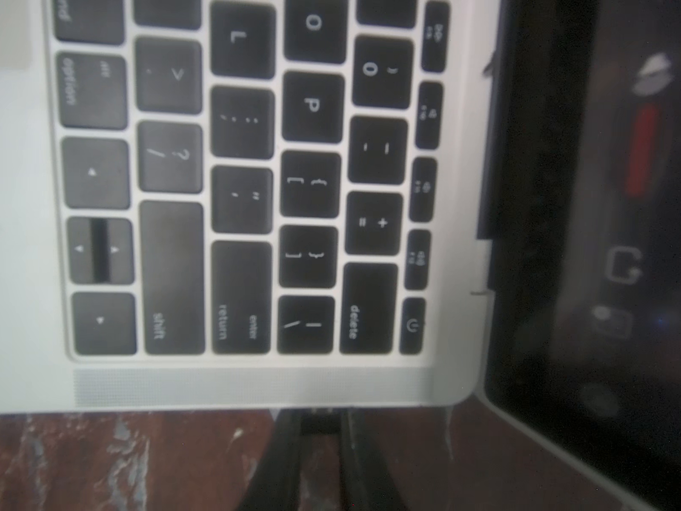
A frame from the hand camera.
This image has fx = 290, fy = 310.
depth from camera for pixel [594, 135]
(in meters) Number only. 0.069
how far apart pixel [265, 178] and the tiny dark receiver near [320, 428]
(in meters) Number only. 0.073
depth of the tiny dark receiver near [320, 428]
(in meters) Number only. 0.091
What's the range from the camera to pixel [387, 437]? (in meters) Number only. 0.105
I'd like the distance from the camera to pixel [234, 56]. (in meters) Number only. 0.071
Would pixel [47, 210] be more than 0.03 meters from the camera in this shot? Yes.
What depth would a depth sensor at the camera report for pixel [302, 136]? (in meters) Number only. 0.077
